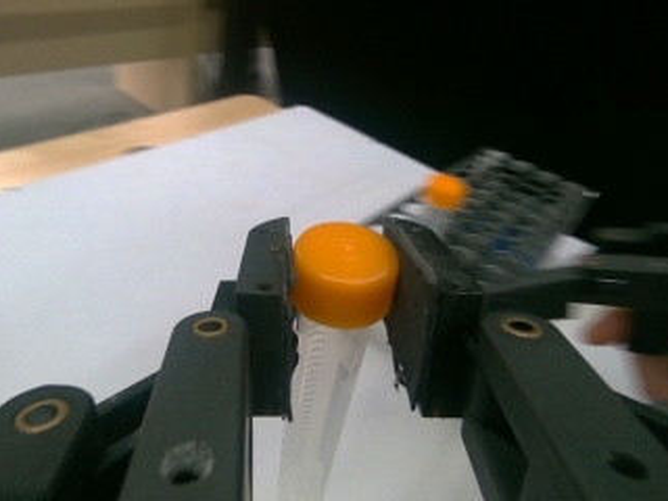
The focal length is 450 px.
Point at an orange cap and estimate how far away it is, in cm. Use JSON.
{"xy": [343, 255], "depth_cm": 9.5}
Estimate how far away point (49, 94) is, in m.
2.082
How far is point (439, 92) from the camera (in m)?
1.089
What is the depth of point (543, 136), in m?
0.952
